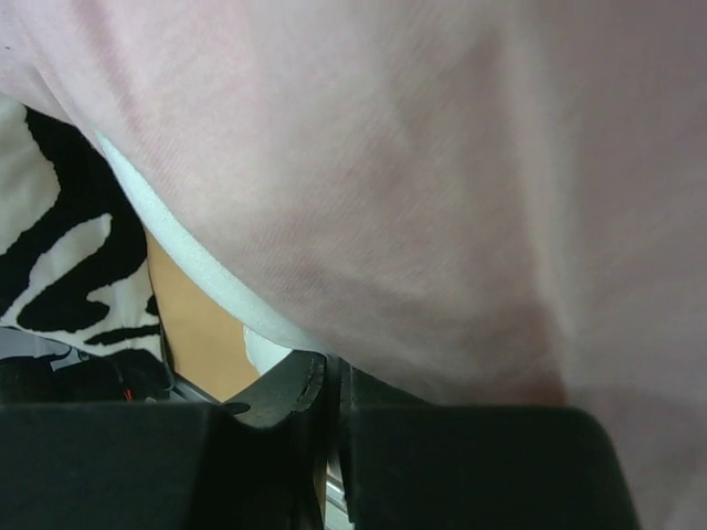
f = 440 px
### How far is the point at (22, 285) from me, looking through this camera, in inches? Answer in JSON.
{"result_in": 15.7}

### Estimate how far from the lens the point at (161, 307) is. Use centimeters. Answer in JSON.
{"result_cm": 44.9}

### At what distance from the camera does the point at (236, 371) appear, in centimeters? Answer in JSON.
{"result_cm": 39.0}

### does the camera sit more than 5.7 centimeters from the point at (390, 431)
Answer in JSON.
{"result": false}

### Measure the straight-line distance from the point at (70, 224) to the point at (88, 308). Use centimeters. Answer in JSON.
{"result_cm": 8.2}

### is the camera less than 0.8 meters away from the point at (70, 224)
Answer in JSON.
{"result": true}

